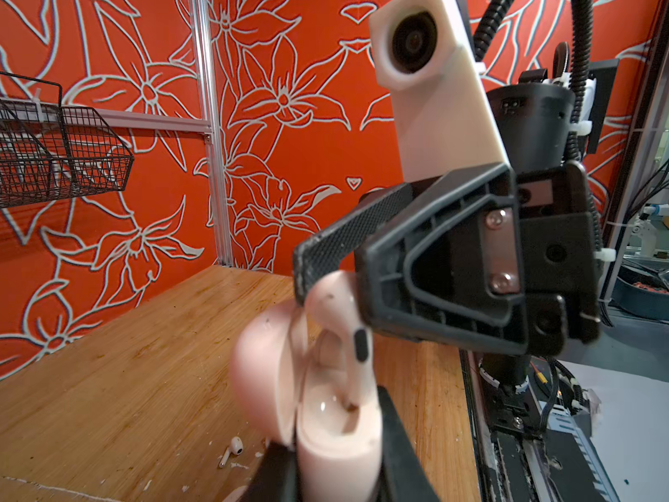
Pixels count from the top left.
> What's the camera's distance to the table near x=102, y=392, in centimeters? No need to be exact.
44 centimeters
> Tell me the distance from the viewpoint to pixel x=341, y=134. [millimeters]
744 millimeters
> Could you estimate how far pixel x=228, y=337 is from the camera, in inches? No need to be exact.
22 inches
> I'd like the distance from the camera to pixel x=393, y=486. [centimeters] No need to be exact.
6 centimeters
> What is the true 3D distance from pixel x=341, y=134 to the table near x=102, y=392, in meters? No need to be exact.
0.69 meters
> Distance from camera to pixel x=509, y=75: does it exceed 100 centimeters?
nope
